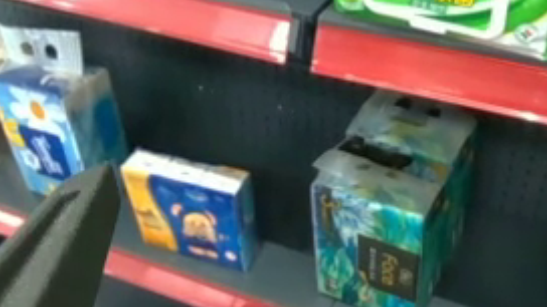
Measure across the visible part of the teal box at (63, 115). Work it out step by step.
True size ≈ 14.8 cm
Endpoints: (7, 137), (114, 97)
Apparent size = sqrt((114 - 7)^2 + (137 - 97)^2) = 114 px
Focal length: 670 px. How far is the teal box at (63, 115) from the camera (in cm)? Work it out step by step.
Depth = focal length * true size / apparent size = 670 * 14.8 / 114 = 87.0 cm
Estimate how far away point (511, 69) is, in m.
0.487
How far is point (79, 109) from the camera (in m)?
0.808
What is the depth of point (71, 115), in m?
0.801
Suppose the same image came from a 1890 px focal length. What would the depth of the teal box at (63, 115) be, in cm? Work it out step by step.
Depth = focal length * true size / apparent size = 1890 * 14.8 / 114 = 245.4 cm
